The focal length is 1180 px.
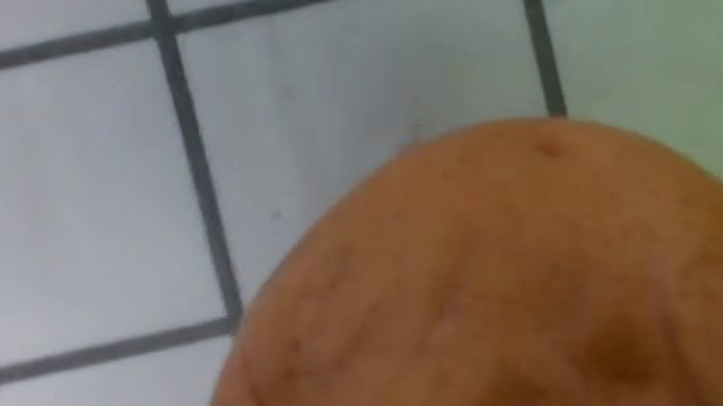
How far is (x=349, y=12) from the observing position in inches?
6.09

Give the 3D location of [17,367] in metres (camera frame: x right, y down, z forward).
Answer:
(-0.044, 0.021, 0.160)

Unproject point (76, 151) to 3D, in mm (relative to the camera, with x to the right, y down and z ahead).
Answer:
(-36, -7, 158)

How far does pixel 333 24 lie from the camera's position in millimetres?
155

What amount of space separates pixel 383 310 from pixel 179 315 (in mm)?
57

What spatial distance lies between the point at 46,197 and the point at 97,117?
0.040 feet

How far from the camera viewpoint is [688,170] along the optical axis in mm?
114

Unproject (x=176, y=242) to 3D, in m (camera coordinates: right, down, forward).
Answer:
(-0.024, 0.005, 0.158)

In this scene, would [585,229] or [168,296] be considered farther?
[168,296]

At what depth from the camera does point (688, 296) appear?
10.4 cm

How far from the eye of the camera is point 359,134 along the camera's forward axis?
0.510 ft

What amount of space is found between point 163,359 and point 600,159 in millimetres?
71

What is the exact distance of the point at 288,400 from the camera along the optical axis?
10.9cm

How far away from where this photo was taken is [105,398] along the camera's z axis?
0.525 feet

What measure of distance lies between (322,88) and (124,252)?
33 mm

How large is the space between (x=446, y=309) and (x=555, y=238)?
0.040ft

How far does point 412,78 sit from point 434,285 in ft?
0.175

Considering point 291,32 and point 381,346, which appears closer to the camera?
point 381,346

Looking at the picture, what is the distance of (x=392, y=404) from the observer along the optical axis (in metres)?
0.105

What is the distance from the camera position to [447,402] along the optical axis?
4.08 inches

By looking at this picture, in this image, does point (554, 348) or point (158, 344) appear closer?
point (554, 348)
